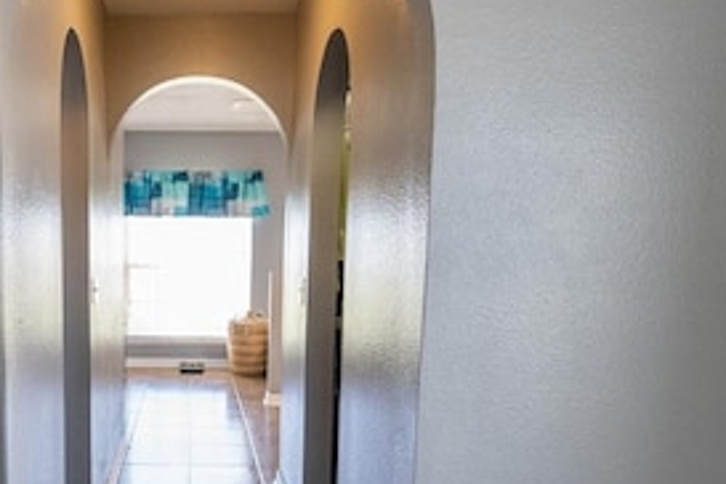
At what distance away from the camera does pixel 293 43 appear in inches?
140

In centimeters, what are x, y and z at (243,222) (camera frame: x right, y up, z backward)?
(-127, 20, -746)

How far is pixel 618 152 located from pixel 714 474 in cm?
73

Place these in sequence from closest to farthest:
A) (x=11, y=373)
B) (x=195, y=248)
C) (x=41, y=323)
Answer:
(x=11, y=373) → (x=41, y=323) → (x=195, y=248)

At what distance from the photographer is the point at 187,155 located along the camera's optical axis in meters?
7.07

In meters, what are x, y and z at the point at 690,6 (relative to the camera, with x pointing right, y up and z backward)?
(0.60, 0.45, -1.72)

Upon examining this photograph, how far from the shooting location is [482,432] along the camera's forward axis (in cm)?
165

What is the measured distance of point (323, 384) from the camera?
316cm

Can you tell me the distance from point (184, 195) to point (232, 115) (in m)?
0.96

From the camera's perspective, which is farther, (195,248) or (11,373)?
(195,248)

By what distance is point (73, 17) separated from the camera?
241 centimetres

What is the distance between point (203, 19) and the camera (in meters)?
3.43

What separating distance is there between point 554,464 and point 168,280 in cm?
628

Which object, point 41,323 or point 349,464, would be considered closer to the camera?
point 41,323

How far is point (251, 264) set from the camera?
7.48 meters

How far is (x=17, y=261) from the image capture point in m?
1.57

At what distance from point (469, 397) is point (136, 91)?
242 cm

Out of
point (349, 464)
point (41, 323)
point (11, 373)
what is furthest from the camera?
point (349, 464)

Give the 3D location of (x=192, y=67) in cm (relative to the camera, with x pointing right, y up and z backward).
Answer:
(-82, 82, -343)

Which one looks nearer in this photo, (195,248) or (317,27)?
(317,27)

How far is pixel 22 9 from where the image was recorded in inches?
65.5

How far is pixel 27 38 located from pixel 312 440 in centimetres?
205

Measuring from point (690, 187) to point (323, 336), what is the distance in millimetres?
1700
